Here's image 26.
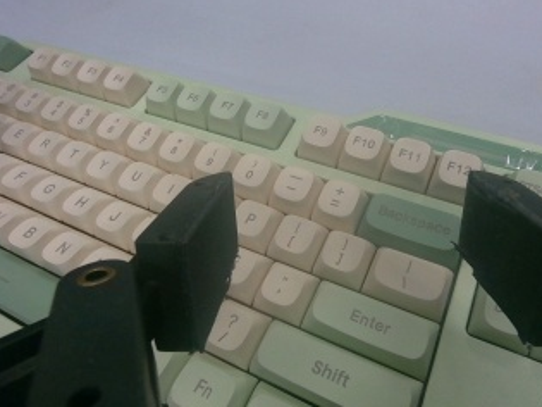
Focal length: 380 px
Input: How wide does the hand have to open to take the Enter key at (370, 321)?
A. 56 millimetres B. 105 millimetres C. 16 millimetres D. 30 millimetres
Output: C.
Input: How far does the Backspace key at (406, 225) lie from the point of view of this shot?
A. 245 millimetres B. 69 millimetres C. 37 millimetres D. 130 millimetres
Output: D.
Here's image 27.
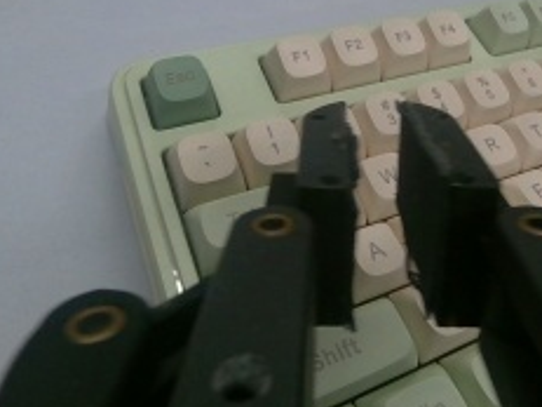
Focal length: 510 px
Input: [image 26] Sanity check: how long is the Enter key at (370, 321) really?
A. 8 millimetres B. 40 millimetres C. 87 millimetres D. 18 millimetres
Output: B.
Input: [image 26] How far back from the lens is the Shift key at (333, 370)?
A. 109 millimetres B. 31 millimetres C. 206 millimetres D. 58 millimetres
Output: A.
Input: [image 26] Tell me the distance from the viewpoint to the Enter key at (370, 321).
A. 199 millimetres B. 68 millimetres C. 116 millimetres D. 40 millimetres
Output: C.
